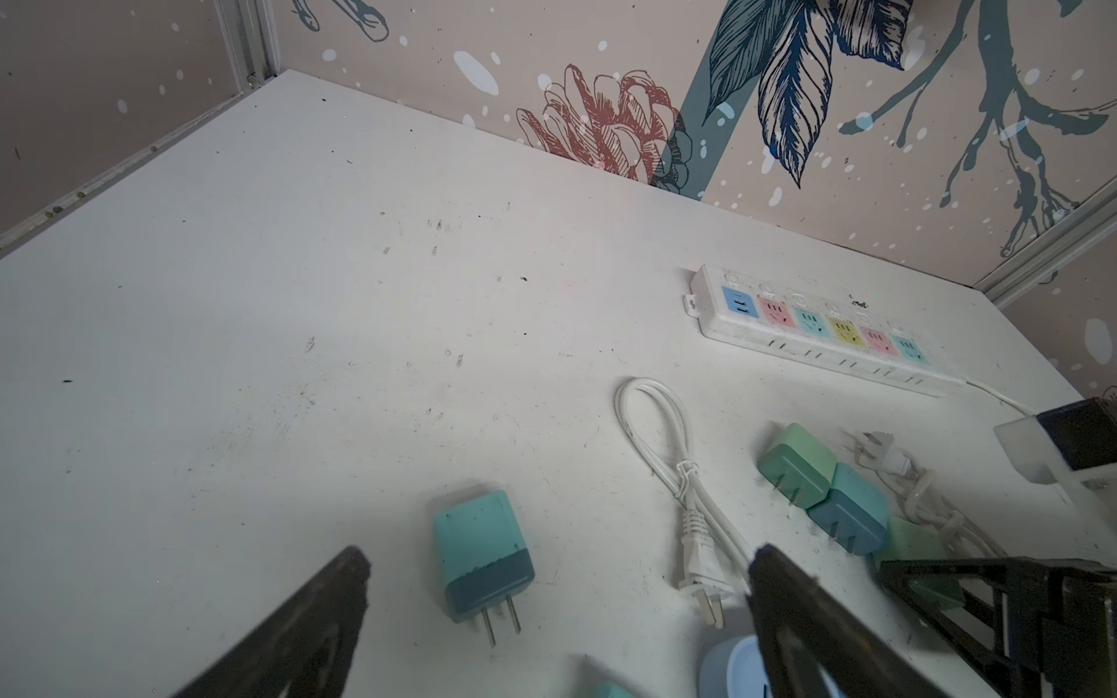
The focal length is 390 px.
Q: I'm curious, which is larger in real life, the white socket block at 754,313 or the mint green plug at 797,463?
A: The white socket block.
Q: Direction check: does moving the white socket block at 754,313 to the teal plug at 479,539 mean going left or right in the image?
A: Left.
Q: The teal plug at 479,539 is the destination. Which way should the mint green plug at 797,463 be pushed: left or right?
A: Left.
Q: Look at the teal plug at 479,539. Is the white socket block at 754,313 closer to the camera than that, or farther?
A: Farther.
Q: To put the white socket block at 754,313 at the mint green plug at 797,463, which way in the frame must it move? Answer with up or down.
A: Down.
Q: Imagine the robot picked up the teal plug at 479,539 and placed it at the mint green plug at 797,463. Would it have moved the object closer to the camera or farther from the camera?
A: Farther.
